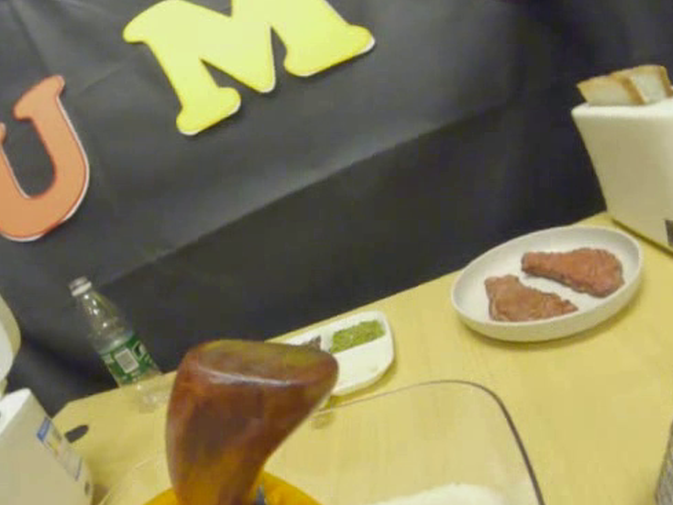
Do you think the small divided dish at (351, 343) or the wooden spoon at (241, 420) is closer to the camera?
The wooden spoon.
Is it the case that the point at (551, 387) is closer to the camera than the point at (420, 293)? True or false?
True.
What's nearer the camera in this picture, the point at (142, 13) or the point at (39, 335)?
The point at (142, 13).
